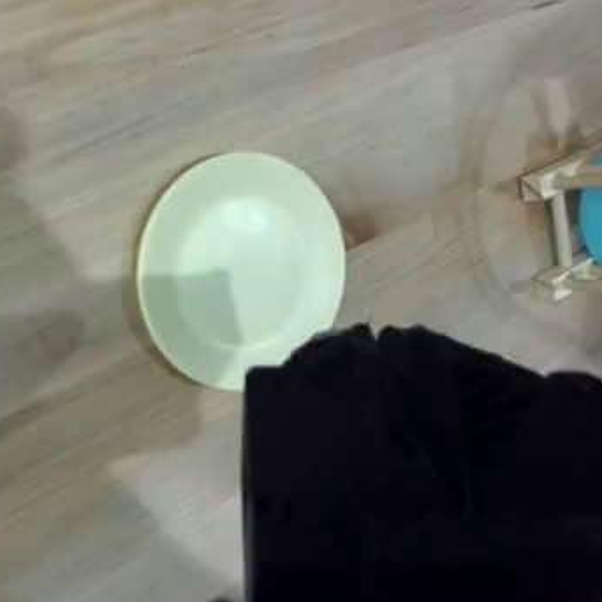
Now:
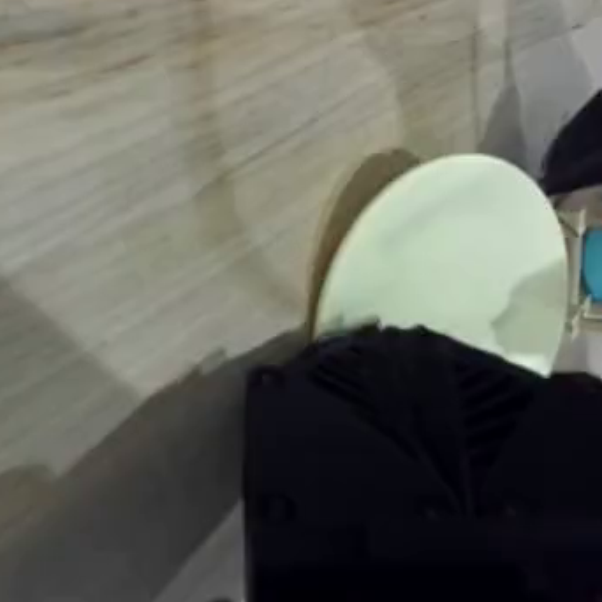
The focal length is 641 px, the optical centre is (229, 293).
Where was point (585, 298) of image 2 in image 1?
[583, 260]
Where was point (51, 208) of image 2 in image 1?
out of view
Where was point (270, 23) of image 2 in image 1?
[93, 66]
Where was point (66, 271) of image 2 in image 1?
out of view
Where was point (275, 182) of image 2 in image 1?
[108, 162]
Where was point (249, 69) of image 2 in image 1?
[75, 96]
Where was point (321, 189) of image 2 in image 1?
[157, 165]
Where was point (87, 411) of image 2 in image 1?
out of view
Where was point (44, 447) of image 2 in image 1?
out of view
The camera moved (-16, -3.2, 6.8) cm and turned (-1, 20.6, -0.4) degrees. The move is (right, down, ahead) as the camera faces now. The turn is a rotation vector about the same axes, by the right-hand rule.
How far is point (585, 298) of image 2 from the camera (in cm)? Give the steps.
In image 1: (583, 260)
Lens distortion: small
With the camera's turn undone = (583, 260) rotated by (1, -20.6, 0.4) degrees = (323, 255)
Shift in x = 323 − 585 = -262 px
Pixels from centre = 323 − 229 = 94 px
Depth = (focal length × move right − pixels from centre × move ahead) / shift = (641 × (-16) − 94 × 6.8) / (-262) = (-10256 − 639.2) / (-262) = -10895.2 / (-262) = 41.6 cm
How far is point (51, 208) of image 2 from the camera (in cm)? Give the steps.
In image 1: out of view, so can't triangulate
Depth by eye ≈ 12.2 cm
